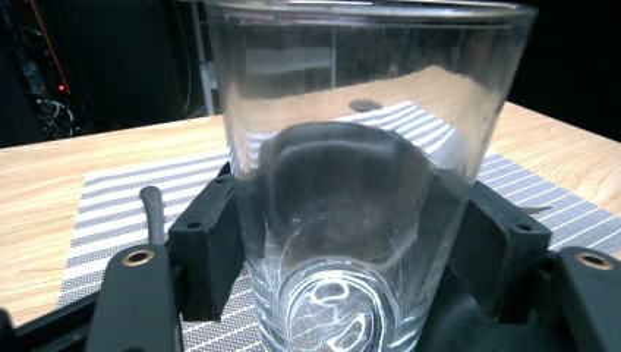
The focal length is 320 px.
1. Looking at this photo, what's the depth of pixel (281, 121)?
1: 3.0 cm
2: 6.1 cm
2
2. Could you estimate how far pixel (507, 125) is from the camera?
1: 168.3 cm
2: 108.5 cm
3: 70.0 cm
4: 45.1 cm
4
3. 3 cm — is pixel (508, 38) closer than that to the camera?
1: No
2: Yes
1
